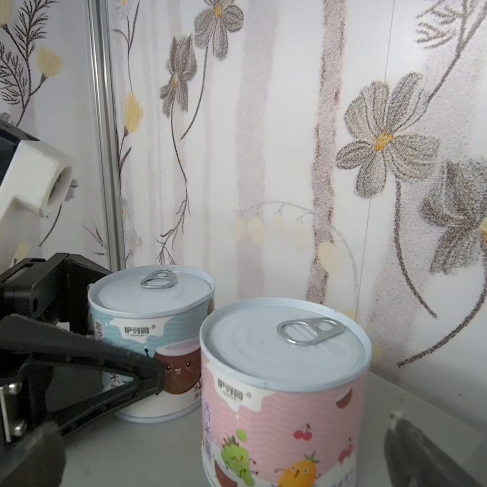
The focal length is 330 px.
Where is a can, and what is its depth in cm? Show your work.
Position in the image: (287, 356)
Edges: (202, 413), (362, 413)
Span in the image = 362 − 202 = 160 px
Actual span ≈ 6.5 cm
Distance from the camera = focal length × actual span ÷ span in the image = 330 × 6.5 ÷ 160 = 13.4 cm
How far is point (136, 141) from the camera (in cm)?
67.0
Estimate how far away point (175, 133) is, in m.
0.56
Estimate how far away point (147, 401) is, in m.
0.18
